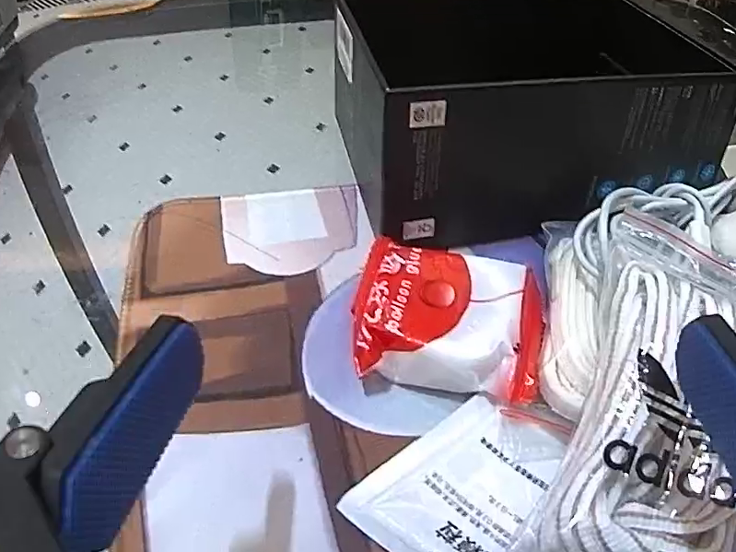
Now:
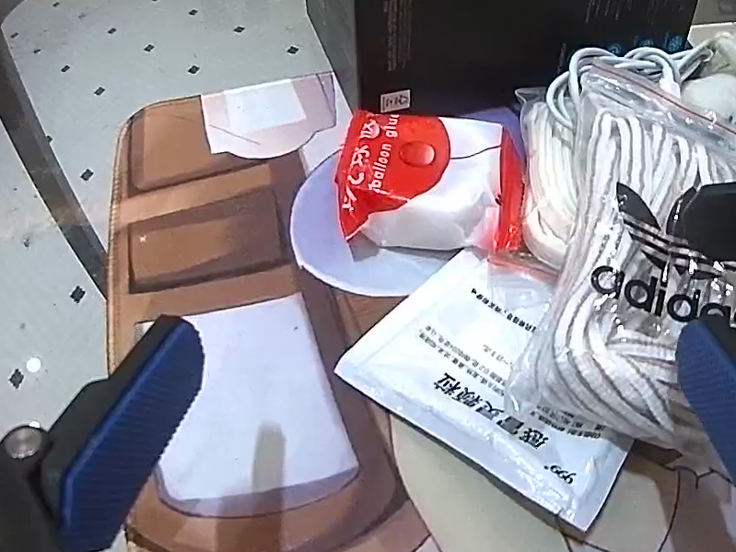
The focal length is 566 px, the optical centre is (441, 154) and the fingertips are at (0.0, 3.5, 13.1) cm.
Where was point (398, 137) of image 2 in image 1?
[419, 274]
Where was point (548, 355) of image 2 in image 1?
[553, 524]
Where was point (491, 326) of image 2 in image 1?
[498, 477]
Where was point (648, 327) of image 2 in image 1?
[656, 501]
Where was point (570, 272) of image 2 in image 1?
[584, 433]
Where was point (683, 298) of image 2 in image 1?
[692, 472]
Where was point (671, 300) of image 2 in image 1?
[680, 474]
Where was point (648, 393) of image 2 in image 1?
out of view
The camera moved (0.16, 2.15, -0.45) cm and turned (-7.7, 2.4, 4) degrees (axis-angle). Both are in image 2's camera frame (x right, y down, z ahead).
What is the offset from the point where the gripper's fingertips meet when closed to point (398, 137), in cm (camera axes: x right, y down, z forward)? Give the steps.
Match in image 1: (419, 274)
Lens distortion: small
Corrected for the turn = (419, 274) rotated by (7.7, -2.4, -4) degrees = (402, 199)
Parallax in y = 199 - 137 = 62 px
Pixels from centre = 199 - 154 = 45 px
Depth = (focal length × move down - pixels from centre × move ahead) / parallax = (566 × 2.15 - 45 × (-0.45)) / 62 = (1216.9 - (-20.25)) / 62 = 1237.15 / 62 = 20.0 cm
Right of the camera = (x - centre x) × depth / focal length = (398 - 441) × 20.0 / 566 = -1.5 cm
Down from the camera = (y - centre y) × depth / focal length = (137 - 154) × 20.0 / 566 = -0.6 cm
Offset = (right, down, depth) - fingertips = (-1.5, -0.6, 20.0) - (0.0, 3.5, 13.1) = (-1.5, -4.1, 6.9) cm
Between the fingers? no
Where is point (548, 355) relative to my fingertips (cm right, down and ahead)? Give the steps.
Match in image 1: (553, 524)
Lens distortion: too large to triangulate
Estimated depth ≈ 12.5 cm
Right of the camera ≈ 2.5 cm
Down from the camera ≈ 4.7 cm
Offset = (right, down, depth) - fingertips = (2.5, 4.7, 12.5) - (0.0, 3.5, 13.1) = (2.5, 1.2, -0.6) cm
Between the fingers? maybe
